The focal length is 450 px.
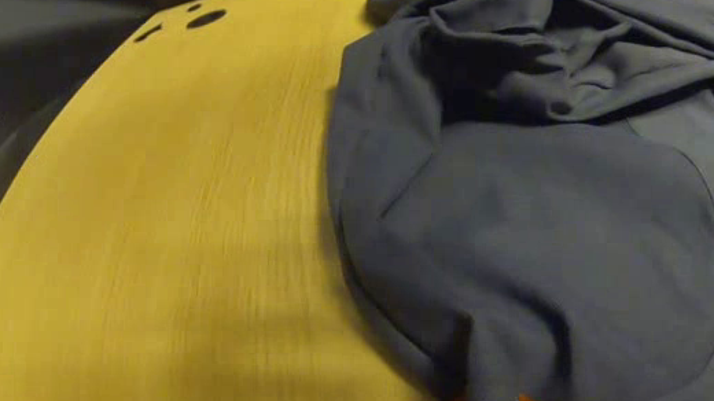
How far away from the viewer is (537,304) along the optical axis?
14.2 cm

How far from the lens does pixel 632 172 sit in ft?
0.57

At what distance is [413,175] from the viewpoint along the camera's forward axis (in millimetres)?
205

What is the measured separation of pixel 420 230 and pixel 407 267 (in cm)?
2.0

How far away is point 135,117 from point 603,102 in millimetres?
359

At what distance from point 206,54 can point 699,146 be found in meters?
0.43

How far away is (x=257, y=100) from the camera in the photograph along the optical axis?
1.033ft

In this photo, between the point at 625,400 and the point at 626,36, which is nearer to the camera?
the point at 625,400

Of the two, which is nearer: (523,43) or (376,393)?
(376,393)

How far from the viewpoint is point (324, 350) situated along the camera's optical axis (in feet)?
0.54

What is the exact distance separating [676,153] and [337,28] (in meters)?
0.32

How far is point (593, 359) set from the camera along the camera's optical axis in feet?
0.40

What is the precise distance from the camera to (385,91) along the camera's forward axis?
0.775 feet

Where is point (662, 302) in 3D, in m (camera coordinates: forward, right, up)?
(0.133, 0.114, -0.045)

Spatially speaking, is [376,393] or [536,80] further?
[536,80]

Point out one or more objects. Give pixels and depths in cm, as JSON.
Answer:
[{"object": "yellow wooden table", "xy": [168, 265], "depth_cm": 21.9}, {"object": "dark grey buttoned garment", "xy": [580, 224], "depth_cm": 16.5}]

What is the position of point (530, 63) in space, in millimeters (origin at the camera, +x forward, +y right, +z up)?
(203, 85, 82)

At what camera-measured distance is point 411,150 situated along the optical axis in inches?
8.34
